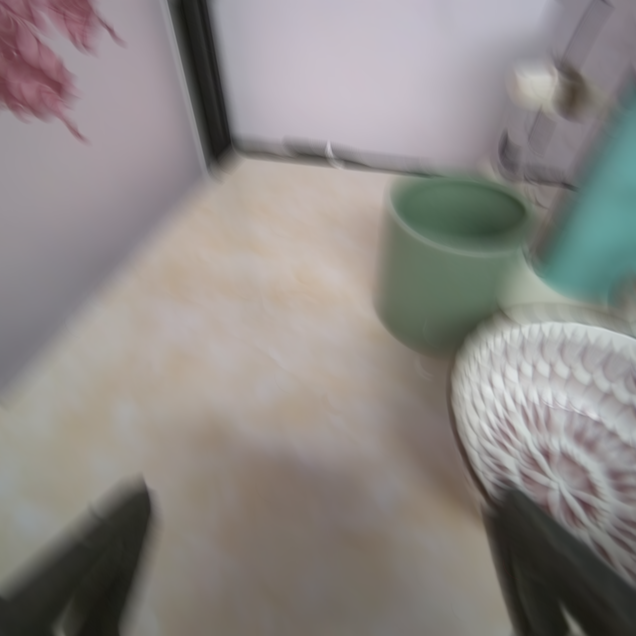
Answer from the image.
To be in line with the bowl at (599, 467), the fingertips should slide 12.6 centimetres right.
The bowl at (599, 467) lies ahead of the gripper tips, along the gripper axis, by 4.8 centimetres.
